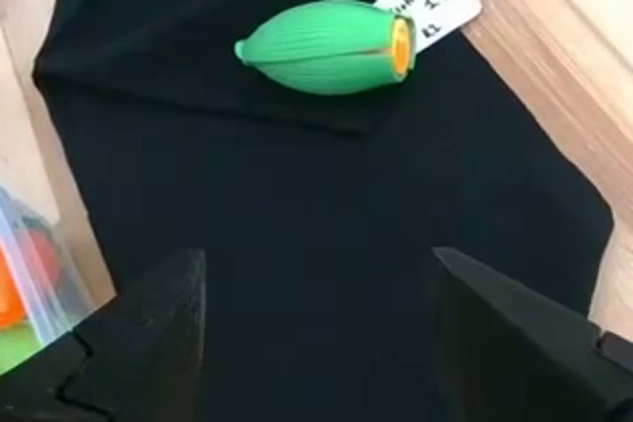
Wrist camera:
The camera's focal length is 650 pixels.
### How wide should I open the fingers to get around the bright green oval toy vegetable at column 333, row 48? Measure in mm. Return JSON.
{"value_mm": 47}

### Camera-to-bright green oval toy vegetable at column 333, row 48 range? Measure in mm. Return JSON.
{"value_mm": 315}

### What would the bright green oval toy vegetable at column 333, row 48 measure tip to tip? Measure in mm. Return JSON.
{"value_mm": 94}

